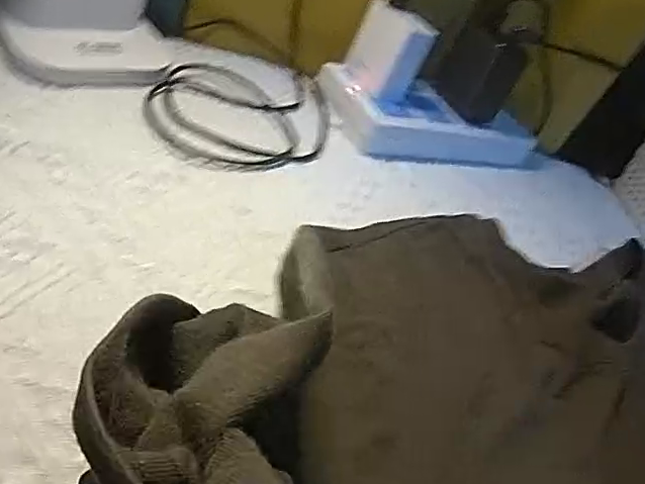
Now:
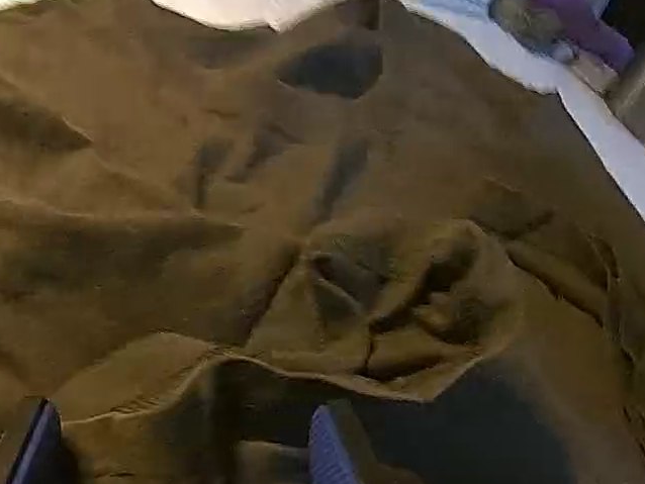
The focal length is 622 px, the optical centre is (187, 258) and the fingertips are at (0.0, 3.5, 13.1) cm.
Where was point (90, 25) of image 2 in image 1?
[467, 253]
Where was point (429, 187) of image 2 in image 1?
out of view
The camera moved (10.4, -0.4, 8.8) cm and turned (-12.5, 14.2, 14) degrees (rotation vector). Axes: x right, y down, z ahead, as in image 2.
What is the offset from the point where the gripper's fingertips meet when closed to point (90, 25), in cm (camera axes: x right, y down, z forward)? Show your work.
Same point in image 1: (467, 253)
Lens distortion: too large to triangulate
Depth: about 25.6 cm
Right of the camera: about -4.3 cm
Down from the camera: about -10.2 cm
From the fingertips = (right, down, depth) - fingertips = (-4.3, -10.2, 25.6) - (0.0, 3.5, 13.1) = (-4.3, -13.7, 12.5) cm
Would closing now pinch that exact spot? no
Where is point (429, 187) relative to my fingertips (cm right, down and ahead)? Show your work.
Same point in image 1: out of view, so can't triangulate
Depth: about 26.8 cm
Right of the camera: about 11.0 cm
Down from the camera: about -3.3 cm
From the fingertips = (right, down, depth) - fingertips = (11.0, -3.3, 26.8) - (0.0, 3.5, 13.1) = (11.0, -6.8, 13.7) cm
Would closing now pinch that exact spot? no
